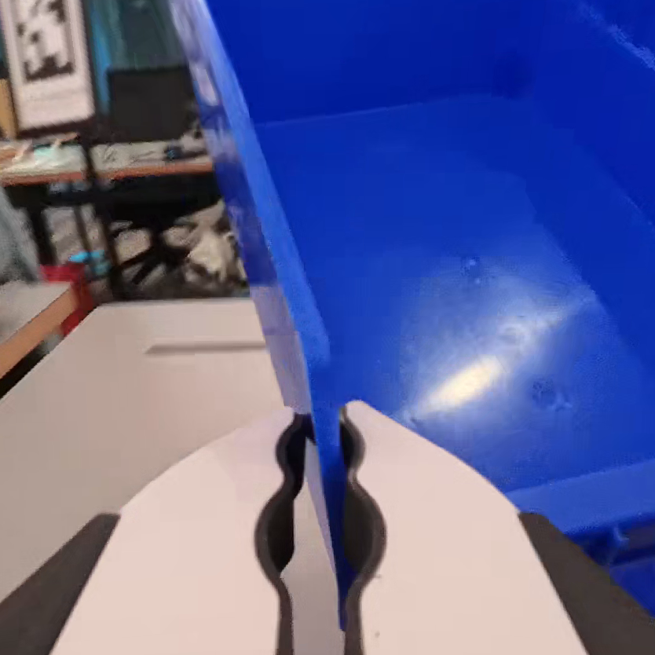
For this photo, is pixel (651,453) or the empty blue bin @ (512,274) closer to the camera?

Pixel (651,453).

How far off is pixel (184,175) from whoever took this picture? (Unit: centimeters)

About 265.5 centimeters from the camera.

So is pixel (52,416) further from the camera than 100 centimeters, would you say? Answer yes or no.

no

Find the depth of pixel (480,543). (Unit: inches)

Pixel (480,543) sits about 3.3 inches away.

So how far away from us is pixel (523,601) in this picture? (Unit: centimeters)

Close to 7.4 centimeters.

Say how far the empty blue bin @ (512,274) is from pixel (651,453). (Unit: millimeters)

Straight line: 94 millimeters.

